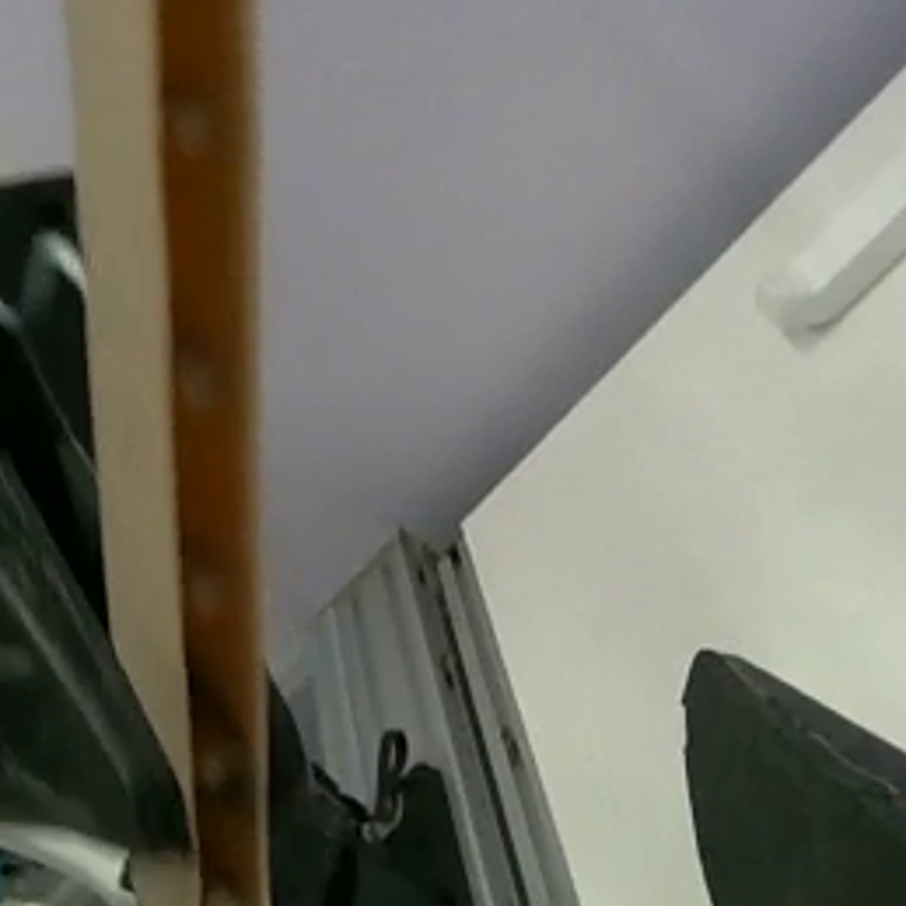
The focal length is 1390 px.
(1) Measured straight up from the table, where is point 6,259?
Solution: Its height is 0.358 m.
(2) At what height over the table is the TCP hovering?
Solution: The drop is 0.324 m.
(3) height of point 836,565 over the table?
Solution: It's 0.000 m up.
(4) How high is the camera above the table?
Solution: It's 0.390 m up.
